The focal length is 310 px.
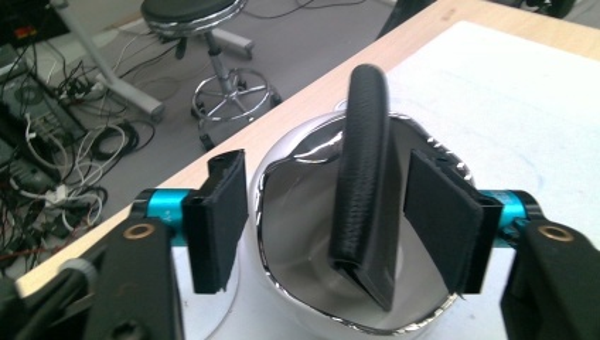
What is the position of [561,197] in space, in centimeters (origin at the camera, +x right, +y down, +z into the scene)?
(22.0, 2.3, 25.7)

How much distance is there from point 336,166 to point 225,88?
110.1 centimetres

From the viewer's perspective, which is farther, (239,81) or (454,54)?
(239,81)

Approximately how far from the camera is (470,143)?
30.1 centimetres

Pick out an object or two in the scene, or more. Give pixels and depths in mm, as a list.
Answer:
- black folded strip (362, 184): 119 mm
- shiny metal cup (297, 234): 196 mm

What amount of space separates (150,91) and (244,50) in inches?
20.05

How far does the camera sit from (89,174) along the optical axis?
47.56 inches

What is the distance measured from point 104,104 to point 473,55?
1.612m

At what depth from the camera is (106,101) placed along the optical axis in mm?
1495

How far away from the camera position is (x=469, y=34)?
0.418 m

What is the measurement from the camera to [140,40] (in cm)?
185.2

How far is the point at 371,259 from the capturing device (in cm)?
12.2

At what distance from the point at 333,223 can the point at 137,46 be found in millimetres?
2102

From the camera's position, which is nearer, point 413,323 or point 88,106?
point 413,323

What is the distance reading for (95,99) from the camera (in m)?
1.508

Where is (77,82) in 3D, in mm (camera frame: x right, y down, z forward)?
(-1115, -436, 1522)

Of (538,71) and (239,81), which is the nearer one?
(538,71)

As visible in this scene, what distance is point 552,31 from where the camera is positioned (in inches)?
16.79
